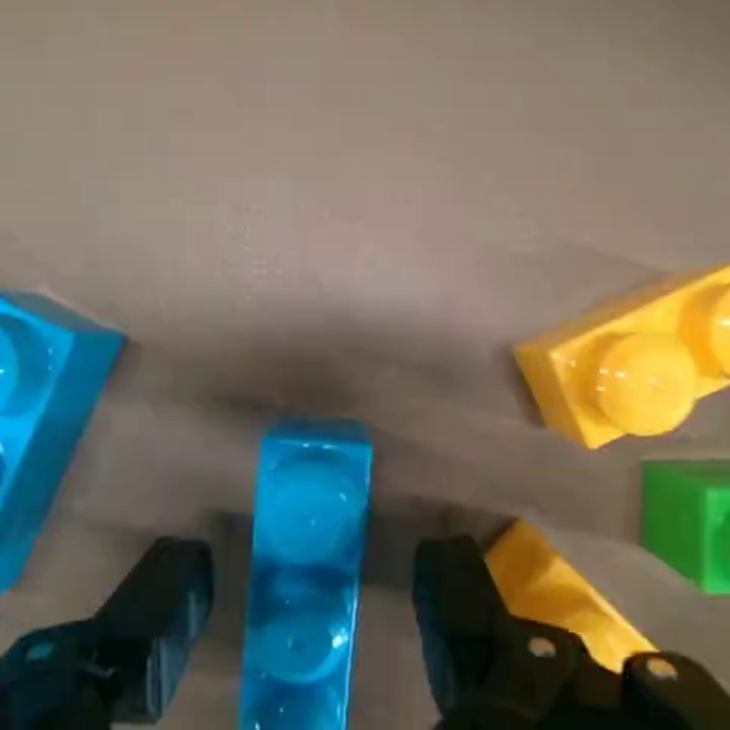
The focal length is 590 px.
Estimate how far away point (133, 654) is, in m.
0.099
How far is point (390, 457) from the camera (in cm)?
20.0
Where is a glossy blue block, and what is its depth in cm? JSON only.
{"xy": [309, 586], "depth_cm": 14.4}
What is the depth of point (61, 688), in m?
0.086
